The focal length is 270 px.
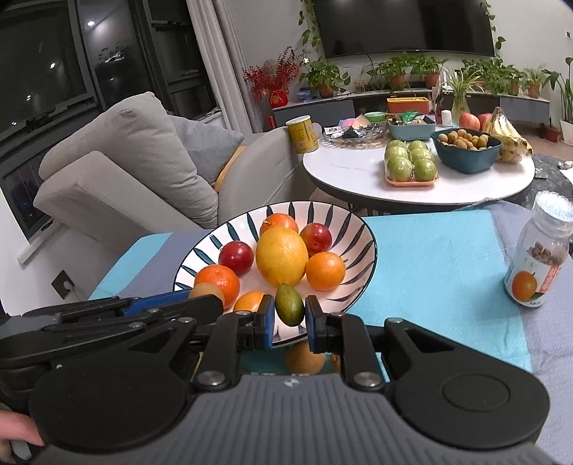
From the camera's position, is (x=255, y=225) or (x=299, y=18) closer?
(x=255, y=225)

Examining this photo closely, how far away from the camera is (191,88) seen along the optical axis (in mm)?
1821

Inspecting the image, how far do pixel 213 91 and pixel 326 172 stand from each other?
1766mm

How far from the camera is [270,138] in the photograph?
2.647ft

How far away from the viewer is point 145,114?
415mm

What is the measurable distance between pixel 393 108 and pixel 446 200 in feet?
2.16

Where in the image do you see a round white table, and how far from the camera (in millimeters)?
(357, 179), 642 millimeters

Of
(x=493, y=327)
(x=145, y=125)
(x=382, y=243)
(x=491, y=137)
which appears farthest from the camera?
(x=491, y=137)

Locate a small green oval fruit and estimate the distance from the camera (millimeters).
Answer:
(288,303), 138 millimeters

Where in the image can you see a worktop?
(430, 251)

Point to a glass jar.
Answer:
(541,257)

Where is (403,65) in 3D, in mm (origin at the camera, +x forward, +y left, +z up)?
(1716, -942, 1420)

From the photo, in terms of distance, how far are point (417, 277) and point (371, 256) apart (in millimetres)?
53

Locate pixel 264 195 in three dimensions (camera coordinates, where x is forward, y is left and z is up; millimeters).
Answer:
(792, 76, 126)

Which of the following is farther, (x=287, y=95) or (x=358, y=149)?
(x=287, y=95)

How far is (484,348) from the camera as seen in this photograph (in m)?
0.14

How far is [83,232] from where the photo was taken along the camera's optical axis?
0.70 metres

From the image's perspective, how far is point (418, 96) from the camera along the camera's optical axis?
1.80 metres

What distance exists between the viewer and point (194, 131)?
0.69m

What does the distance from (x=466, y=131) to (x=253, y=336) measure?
0.81m

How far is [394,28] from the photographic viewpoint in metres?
1.62
